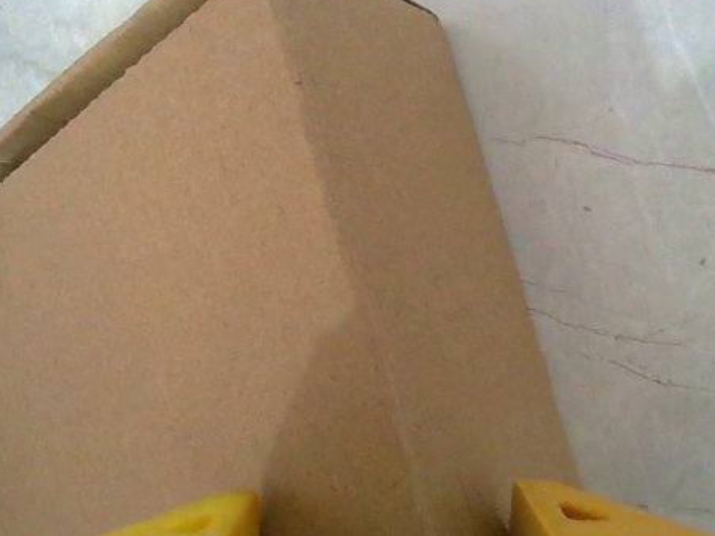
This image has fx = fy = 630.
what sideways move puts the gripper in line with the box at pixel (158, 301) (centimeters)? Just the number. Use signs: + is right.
-3.6
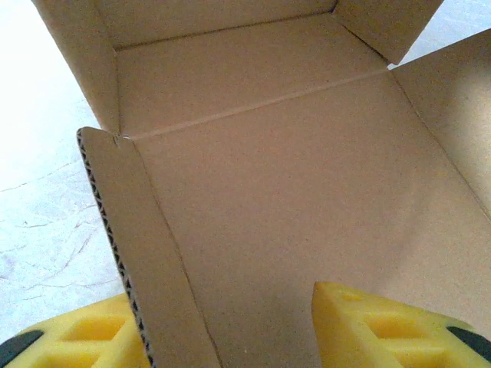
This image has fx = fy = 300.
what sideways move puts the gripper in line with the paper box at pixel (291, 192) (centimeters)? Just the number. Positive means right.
+2.4
